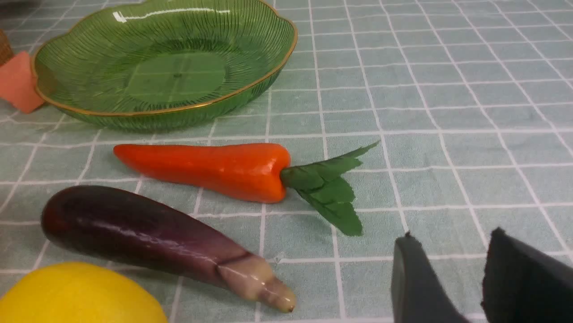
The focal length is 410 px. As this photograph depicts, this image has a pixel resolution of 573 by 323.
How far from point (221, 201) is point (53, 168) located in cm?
14.7

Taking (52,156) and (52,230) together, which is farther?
(52,156)

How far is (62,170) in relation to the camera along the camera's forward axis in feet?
1.073

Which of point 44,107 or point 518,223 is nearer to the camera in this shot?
point 518,223

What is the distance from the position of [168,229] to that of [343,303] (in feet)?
0.358

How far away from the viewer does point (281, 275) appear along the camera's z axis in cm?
24.8

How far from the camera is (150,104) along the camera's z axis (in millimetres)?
389

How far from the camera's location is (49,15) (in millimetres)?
564

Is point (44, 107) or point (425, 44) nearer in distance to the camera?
point (44, 107)

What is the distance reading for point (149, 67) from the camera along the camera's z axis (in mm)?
443

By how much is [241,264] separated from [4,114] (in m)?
0.313

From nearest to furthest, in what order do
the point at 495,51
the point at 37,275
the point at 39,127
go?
the point at 37,275 → the point at 39,127 → the point at 495,51

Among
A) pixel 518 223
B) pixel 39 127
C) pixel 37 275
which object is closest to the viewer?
pixel 37 275

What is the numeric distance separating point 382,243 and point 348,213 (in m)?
0.033

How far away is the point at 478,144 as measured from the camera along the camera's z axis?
0.329 meters

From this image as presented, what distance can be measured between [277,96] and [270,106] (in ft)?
0.061

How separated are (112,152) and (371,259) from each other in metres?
0.229

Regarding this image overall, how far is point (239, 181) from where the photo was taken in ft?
0.921

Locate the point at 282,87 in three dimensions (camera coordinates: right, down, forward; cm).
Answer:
(-1.3, -8.1, 40.5)

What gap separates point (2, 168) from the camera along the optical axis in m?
0.332

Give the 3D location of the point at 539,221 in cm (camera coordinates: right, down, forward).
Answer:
(16.2, 3.5, 27.2)

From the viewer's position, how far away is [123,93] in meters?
0.406

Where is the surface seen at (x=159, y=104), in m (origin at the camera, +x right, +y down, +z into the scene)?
(-0.129, -0.061, 0.388)
